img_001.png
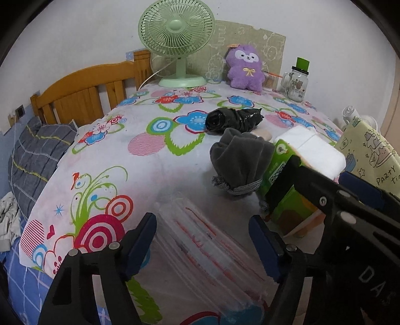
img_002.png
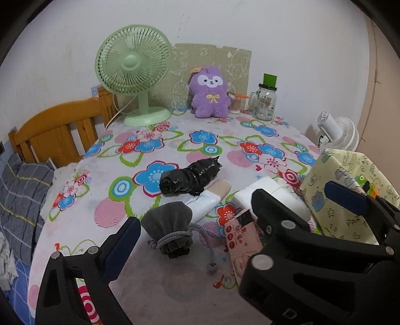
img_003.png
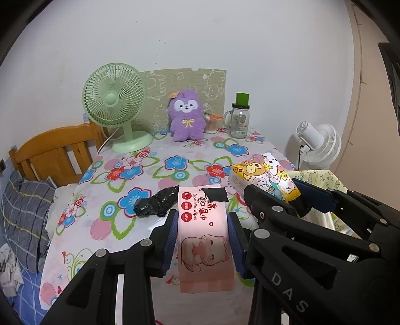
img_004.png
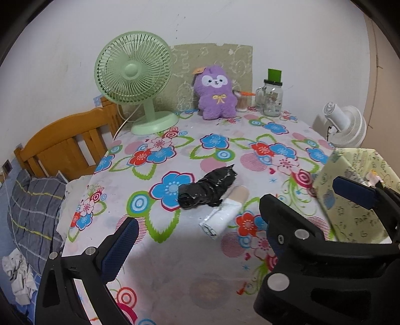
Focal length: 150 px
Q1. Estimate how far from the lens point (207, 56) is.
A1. 46.2 centimeters.

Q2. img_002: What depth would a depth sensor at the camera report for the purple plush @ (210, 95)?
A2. 46.8 centimeters.

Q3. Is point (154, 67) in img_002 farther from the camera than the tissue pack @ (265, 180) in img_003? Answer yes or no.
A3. Yes.

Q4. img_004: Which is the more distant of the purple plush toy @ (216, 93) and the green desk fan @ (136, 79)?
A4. The purple plush toy.

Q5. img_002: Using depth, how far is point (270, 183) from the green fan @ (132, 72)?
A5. 39.9 centimeters.

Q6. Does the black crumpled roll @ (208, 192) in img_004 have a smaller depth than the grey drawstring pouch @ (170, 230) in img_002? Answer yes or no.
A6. No.

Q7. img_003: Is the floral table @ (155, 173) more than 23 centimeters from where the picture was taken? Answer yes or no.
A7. Yes.

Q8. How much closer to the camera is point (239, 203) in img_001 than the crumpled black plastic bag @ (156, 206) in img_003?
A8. 13.9 centimeters.

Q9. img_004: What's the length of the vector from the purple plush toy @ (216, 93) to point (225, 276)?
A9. 49.4 centimeters.

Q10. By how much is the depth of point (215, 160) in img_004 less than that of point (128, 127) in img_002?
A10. 11.7 centimeters.

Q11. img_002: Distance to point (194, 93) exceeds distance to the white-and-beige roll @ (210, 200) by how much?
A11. 29.0 centimeters.

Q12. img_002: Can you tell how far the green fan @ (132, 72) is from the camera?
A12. 30.3 centimeters.

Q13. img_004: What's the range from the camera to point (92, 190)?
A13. 27.6 centimeters.

